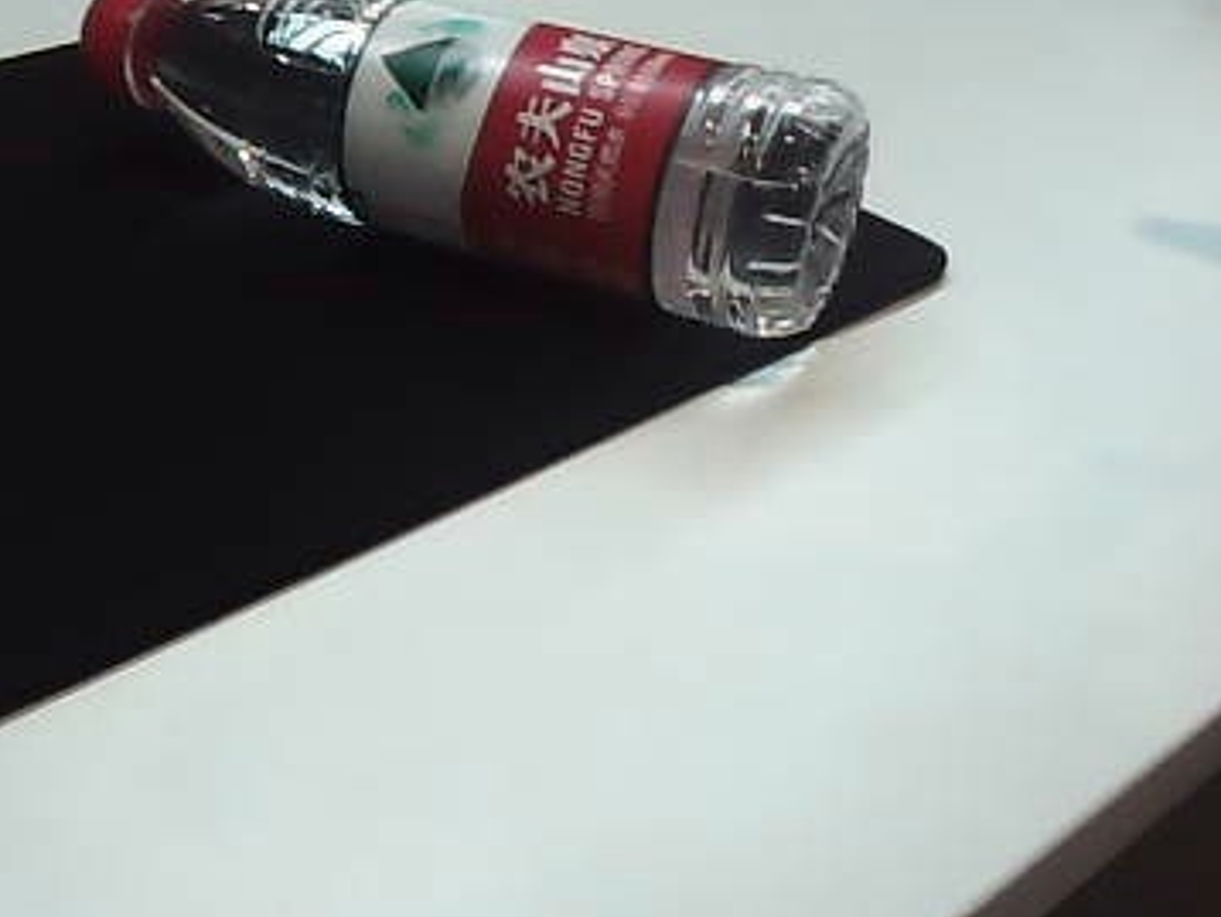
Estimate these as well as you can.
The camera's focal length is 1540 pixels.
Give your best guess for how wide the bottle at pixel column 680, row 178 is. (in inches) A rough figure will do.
2 in.
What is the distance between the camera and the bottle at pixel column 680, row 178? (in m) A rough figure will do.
0.36 m.
